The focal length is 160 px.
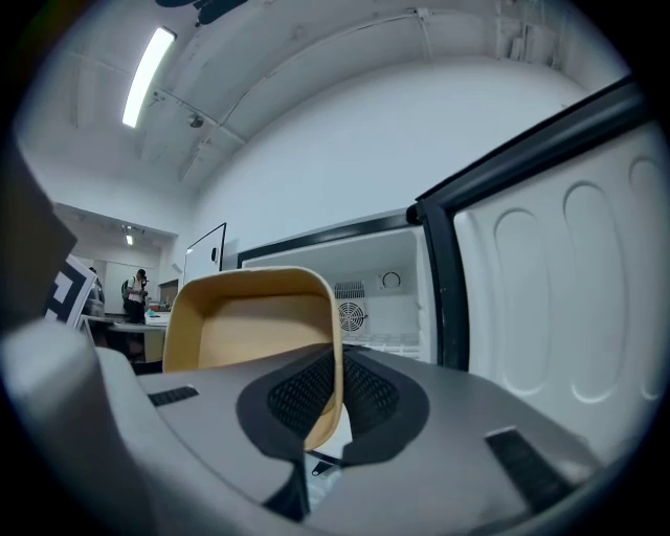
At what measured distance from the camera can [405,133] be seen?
0.667m

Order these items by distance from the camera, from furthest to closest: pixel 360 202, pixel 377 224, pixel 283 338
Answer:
pixel 360 202, pixel 377 224, pixel 283 338

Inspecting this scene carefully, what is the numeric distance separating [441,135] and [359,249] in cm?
87.6

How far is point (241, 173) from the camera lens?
136.8cm

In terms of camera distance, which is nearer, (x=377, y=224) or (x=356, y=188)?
(x=377, y=224)

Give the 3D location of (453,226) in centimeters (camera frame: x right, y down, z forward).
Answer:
(11.2, -3.7, 12.6)

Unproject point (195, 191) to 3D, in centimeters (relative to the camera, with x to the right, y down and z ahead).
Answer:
(-255.2, -136.7, 215.5)

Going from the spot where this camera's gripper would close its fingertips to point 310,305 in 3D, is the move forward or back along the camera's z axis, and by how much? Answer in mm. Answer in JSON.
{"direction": "forward", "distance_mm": 33}

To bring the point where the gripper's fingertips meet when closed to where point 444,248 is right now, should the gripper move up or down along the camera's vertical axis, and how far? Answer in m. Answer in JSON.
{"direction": "up", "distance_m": 0.070}

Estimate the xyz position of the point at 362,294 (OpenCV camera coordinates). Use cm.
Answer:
(7.6, 8.0, 43.1)

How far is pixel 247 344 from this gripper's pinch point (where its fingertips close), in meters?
0.089

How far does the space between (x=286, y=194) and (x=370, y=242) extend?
94.6cm

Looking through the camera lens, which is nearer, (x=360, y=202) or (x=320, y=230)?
(x=320, y=230)

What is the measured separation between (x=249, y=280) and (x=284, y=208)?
0.958m

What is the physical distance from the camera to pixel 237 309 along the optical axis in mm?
145

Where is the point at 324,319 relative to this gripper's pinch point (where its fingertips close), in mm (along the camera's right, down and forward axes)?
(-3, -6, 28)

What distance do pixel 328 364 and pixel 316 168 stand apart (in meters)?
1.059

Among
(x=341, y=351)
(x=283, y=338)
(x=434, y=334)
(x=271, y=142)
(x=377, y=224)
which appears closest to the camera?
(x=341, y=351)

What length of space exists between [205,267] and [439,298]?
1734 mm

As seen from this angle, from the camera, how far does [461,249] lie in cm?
11.8

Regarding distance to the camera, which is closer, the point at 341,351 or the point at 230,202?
the point at 341,351

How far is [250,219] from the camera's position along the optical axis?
3.718ft

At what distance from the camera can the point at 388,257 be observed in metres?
0.311

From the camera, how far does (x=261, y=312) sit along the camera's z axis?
0.468 feet

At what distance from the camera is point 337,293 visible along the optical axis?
1.516 feet

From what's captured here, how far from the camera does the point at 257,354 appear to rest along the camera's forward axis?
132 millimetres

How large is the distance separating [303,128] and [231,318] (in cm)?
149.9
